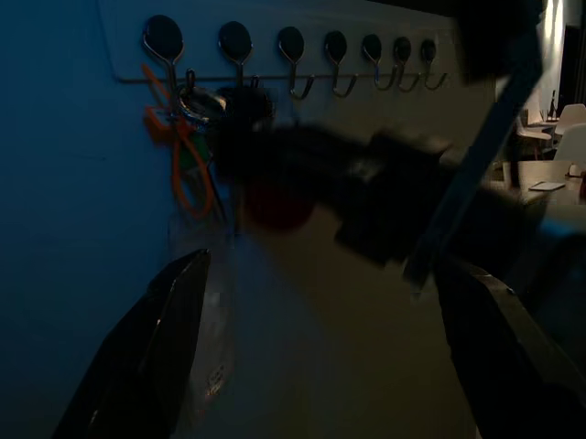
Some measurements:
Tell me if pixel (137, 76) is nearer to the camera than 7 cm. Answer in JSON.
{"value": false}
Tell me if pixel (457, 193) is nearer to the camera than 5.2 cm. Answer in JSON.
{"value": false}
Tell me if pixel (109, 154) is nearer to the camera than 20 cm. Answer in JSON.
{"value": true}
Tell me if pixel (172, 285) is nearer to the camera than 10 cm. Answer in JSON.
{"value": true}
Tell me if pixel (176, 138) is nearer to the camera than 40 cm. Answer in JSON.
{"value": true}
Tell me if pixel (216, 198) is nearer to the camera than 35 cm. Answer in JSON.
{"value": true}
